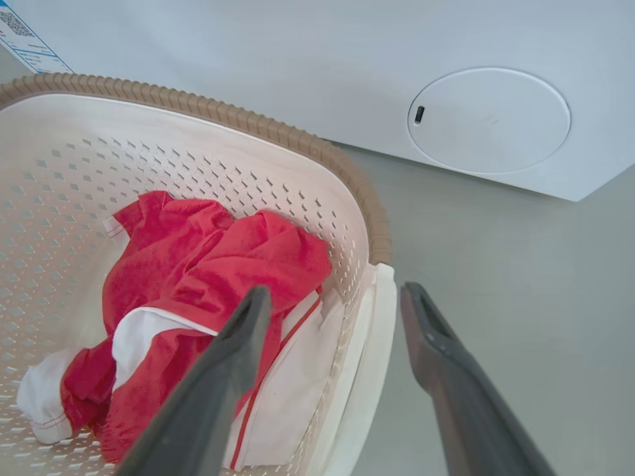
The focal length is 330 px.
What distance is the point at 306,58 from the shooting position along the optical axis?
0.691 feet

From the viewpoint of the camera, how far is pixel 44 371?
194mm

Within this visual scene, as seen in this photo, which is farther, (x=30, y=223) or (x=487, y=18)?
(x=30, y=223)

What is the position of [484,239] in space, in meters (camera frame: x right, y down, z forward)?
(0.150, 0.002, 0.286)

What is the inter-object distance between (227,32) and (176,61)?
0.240 feet

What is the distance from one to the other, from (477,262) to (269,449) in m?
0.224

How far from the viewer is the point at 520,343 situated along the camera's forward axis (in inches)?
10.21

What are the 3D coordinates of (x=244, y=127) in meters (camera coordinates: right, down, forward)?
(-0.042, -0.065, 0.193)

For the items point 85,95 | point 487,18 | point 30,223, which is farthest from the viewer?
point 30,223

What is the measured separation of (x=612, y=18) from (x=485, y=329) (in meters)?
0.220

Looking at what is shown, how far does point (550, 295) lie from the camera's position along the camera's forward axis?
10.45 inches

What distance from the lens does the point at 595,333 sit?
25.3 cm

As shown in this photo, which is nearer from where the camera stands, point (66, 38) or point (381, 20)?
point (381, 20)

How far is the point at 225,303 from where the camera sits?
20.3 centimetres

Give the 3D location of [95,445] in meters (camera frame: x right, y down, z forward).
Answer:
(-0.142, 0.133, 0.208)

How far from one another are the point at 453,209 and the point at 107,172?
29.7 cm

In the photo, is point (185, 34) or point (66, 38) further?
point (66, 38)

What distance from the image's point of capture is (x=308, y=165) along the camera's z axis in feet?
0.629

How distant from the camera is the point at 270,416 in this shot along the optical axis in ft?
0.737

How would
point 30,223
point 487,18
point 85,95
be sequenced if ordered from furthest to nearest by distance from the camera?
point 30,223
point 85,95
point 487,18

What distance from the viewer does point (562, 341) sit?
25.5 centimetres

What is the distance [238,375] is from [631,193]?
0.368m

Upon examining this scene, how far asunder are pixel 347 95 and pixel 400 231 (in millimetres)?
129
